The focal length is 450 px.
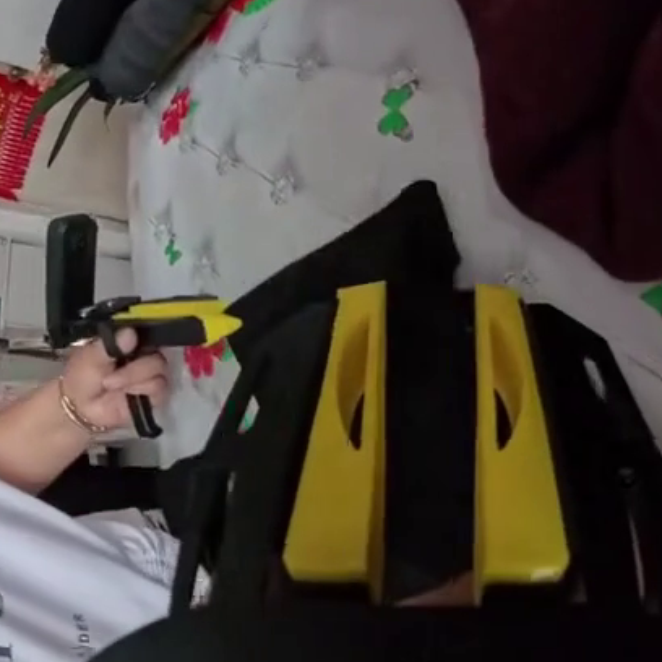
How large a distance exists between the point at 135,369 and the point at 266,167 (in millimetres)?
222

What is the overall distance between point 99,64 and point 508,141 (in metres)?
0.577

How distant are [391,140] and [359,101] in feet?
0.194

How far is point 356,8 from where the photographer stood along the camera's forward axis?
0.363 m

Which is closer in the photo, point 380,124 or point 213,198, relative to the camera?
point 380,124

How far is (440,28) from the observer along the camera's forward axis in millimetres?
297

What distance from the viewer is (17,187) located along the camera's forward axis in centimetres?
194.2

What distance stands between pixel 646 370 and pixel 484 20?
0.692 feet

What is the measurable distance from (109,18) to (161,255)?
32.5 centimetres

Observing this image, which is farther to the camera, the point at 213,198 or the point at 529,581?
the point at 213,198

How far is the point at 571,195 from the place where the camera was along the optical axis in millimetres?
199

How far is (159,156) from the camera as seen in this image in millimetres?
607

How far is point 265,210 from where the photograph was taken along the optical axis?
0.419 metres

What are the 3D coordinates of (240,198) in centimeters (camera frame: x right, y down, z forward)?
(-9.4, -13.3, 44.9)

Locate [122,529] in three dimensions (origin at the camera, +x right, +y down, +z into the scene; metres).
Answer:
(-0.237, 0.220, 0.461)

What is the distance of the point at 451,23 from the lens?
0.953 feet

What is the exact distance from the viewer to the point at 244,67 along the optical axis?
1.572 ft

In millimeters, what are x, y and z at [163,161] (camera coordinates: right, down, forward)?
(-242, -232, 594)

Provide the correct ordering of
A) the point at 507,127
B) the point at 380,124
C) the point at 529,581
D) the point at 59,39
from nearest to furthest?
the point at 529,581, the point at 507,127, the point at 380,124, the point at 59,39

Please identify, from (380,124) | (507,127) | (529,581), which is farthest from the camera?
(380,124)

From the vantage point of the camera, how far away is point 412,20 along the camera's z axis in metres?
0.317

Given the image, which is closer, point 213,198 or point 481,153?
point 481,153

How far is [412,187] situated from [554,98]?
0.396 feet
